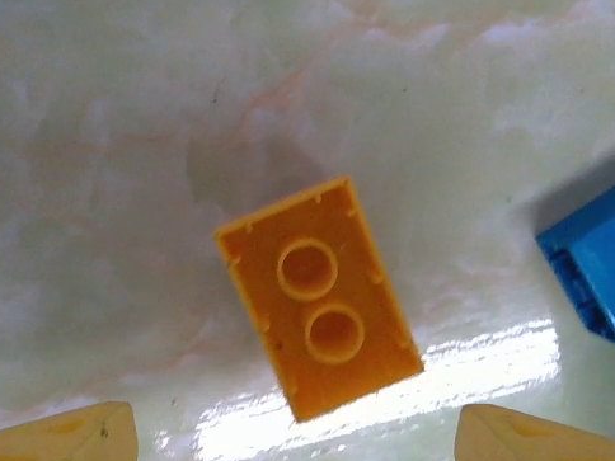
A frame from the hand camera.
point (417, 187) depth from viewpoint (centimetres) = 13.1
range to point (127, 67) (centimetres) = 12.2
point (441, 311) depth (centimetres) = 13.6
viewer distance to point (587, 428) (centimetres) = 14.3
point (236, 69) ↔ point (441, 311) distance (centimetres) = 8.3
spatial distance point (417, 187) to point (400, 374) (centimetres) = 4.8
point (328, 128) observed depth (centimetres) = 12.8
